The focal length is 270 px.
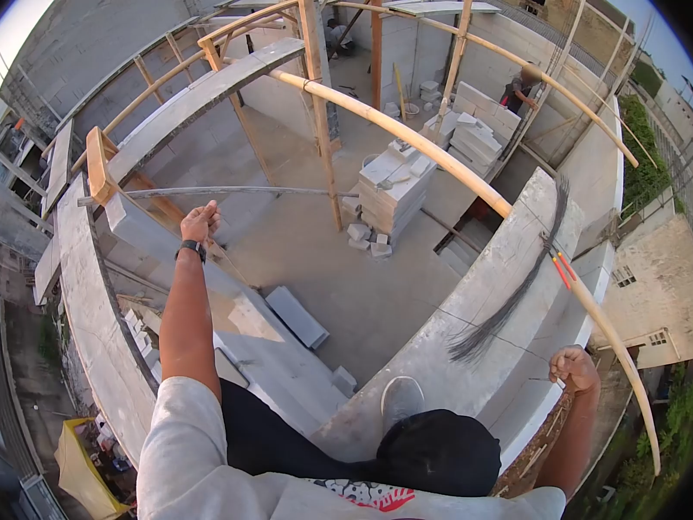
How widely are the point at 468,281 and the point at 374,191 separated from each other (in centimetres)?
149.5

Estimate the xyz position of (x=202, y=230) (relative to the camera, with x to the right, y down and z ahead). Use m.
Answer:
(-0.306, -0.064, 0.507)

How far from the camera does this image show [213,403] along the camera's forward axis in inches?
10.54

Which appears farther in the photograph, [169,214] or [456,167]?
[169,214]

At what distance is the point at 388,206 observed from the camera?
2086 millimetres

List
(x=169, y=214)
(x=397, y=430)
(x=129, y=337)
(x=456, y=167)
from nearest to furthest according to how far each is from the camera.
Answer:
(x=397, y=430)
(x=129, y=337)
(x=456, y=167)
(x=169, y=214)

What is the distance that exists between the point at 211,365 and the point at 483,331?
67.6 cm

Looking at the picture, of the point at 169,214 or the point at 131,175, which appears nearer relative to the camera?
the point at 131,175

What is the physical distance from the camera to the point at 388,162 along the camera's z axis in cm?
207.5

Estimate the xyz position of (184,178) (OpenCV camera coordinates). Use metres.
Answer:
(-1.274, -0.660, 1.763)

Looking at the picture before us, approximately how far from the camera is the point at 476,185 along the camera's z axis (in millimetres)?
897

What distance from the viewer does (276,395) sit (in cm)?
76.7

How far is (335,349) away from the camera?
2.30m

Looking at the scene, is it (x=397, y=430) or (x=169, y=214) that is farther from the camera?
(x=169, y=214)

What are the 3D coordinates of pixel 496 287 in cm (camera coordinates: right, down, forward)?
(45.1, 7.9, 70.9)

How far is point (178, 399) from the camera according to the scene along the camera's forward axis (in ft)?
0.76

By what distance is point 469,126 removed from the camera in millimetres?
2593

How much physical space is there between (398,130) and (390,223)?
1.37 meters

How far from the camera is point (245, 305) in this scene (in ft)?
5.79

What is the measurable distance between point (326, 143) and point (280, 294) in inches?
51.40

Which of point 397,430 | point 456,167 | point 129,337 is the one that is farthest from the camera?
point 456,167

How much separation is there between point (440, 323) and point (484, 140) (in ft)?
8.93

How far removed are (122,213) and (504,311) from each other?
135.3 cm
